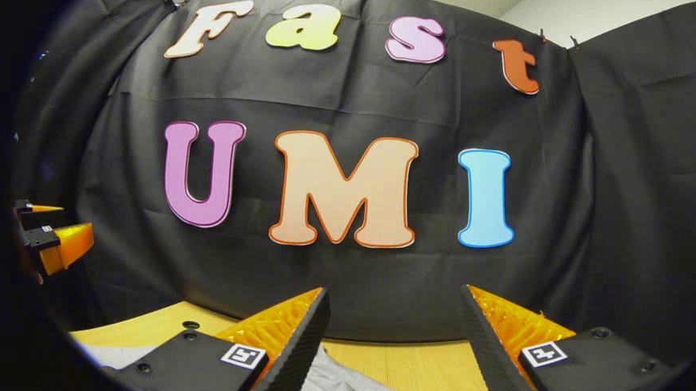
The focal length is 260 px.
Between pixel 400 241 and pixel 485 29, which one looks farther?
pixel 485 29

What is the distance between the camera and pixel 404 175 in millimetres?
649

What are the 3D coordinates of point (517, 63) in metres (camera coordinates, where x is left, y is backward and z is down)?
(-0.658, -0.743, -0.610)

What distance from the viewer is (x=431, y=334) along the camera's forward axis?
60.0 centimetres

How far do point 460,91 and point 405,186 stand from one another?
40.9cm

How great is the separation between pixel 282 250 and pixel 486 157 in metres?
0.64

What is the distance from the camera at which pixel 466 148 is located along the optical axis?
67.5 cm

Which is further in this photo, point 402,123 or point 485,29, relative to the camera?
point 485,29

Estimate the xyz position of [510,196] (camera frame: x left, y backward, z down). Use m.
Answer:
(-0.474, -0.648, 0.008)

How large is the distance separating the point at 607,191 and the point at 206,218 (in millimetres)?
1296

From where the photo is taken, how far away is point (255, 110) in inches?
25.51

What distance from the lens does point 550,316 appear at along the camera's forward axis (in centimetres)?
56.6

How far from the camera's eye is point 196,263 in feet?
2.04

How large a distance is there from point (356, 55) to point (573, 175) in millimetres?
890

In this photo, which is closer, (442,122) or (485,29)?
(442,122)

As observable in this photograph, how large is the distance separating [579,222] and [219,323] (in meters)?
1.24

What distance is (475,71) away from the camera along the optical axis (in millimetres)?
721

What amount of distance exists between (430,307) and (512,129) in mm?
681

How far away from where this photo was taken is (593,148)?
0.66 metres

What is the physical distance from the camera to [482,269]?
0.60 m

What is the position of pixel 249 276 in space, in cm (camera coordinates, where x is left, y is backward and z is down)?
(27.2, -62.8, 24.5)
